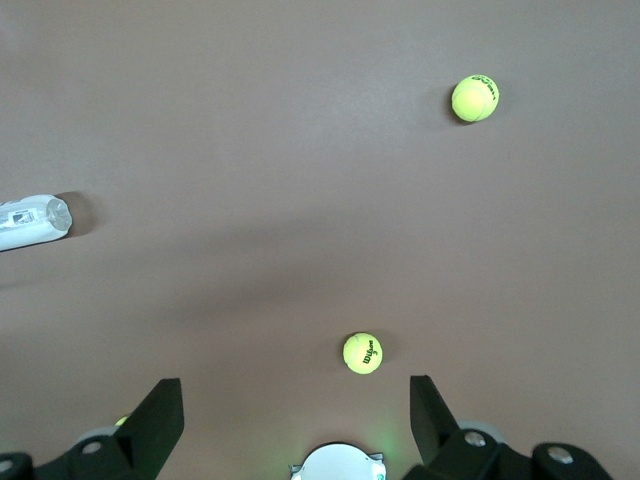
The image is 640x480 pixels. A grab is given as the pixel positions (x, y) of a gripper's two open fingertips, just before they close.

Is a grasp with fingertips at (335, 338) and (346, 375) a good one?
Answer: No

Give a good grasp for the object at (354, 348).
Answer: [[338, 354], [386, 346]]

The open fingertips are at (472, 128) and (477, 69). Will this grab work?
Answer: Yes

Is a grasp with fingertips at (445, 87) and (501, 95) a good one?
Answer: Yes

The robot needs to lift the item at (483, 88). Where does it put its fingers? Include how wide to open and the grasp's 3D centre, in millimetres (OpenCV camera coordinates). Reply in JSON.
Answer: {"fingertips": [[465, 71], [479, 127]], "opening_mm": 86, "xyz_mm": [231, -218, 591]}

